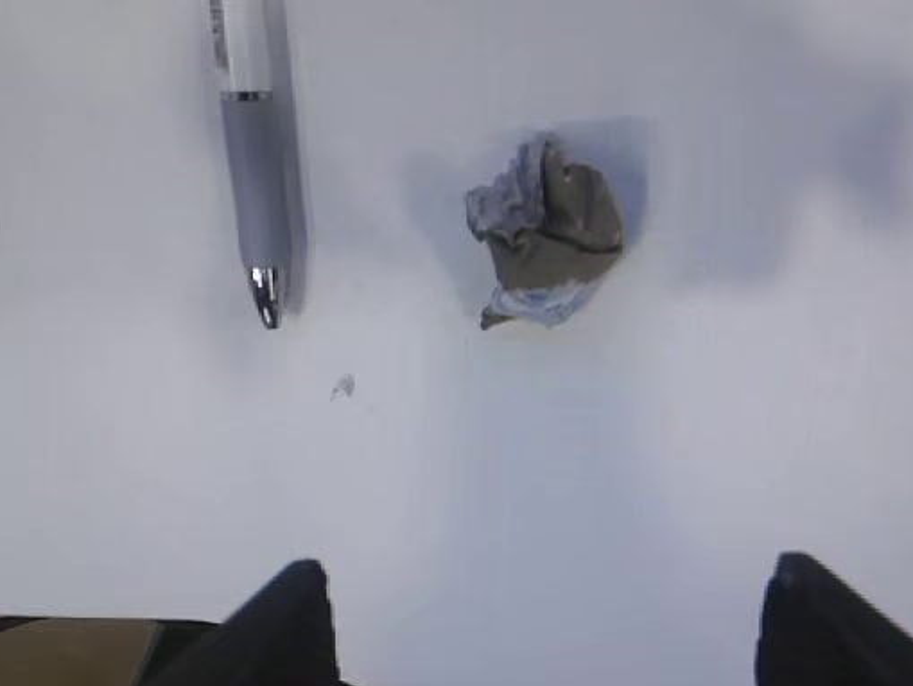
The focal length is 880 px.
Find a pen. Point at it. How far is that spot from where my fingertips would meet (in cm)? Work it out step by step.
Where the fingertips would meet: pixel (540, 581), depth ≈ 12.1 cm
Pen: pixel (241, 49), depth ≈ 19.9 cm
Forward = object depth - fingertip depth = 19.9 - 12.1 = 7.8 cm
Right of the fingertips ≈ -6.8 cm
Down from the fingertips ≈ -10.3 cm
Straight-line distance = √(forward² + right² + down²) = √(7.8² + (-6.8)² + (-10.3)²) = 14.6 cm
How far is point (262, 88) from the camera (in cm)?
20.3
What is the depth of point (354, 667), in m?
0.265
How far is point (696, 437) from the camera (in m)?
0.222
